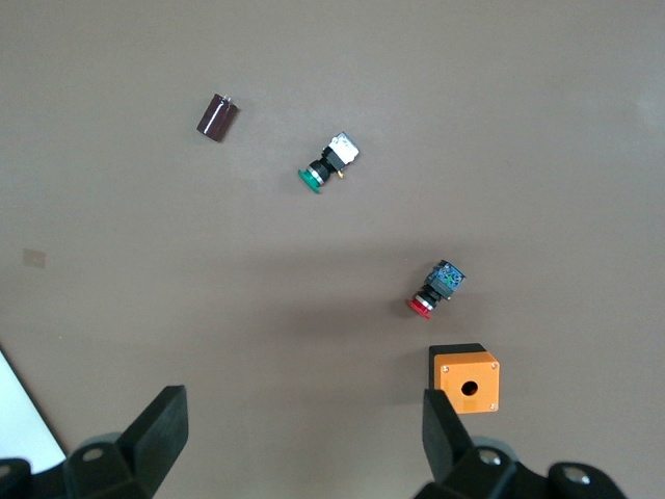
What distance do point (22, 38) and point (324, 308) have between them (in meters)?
0.515

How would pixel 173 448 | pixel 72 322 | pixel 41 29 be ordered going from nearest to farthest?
pixel 173 448 → pixel 41 29 → pixel 72 322

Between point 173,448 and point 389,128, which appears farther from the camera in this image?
point 389,128

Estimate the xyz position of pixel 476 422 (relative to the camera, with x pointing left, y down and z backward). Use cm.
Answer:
(-21.1, 25.6, -59.7)

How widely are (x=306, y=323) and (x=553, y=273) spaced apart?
13.99 inches

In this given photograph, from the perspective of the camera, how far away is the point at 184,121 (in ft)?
1.704

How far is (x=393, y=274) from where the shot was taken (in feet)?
1.832

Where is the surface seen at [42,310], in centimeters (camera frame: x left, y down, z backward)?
(41.0, 8.3, -55.7)

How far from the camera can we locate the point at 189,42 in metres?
0.503

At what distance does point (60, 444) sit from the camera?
1.937 feet

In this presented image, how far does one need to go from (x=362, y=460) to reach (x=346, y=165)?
1.428 feet

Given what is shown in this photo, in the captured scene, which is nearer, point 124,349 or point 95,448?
point 95,448

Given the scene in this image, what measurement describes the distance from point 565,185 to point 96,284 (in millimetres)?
659

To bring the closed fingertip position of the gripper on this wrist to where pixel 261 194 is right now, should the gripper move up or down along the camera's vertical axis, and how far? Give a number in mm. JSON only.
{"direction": "up", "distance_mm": 135}

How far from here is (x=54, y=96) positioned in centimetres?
51.1

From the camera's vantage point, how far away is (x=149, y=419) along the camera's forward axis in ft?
0.409

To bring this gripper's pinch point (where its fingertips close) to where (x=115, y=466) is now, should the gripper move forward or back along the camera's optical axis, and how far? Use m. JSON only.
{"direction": "back", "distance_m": 0.058}

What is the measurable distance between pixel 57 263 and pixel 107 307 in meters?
0.088

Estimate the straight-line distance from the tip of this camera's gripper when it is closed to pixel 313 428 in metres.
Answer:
0.477

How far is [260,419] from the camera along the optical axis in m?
0.591

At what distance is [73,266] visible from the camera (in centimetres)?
54.8

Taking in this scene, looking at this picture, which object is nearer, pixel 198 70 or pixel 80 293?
pixel 198 70

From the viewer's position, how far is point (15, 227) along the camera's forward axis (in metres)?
0.537

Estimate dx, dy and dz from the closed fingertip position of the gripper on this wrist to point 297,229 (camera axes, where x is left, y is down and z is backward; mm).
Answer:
(40, -89, -382)

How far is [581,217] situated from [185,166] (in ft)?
1.776

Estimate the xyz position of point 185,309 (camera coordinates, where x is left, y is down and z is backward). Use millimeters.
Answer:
(209, 81, -561)

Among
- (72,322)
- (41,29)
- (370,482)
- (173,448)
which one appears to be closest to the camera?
(173,448)
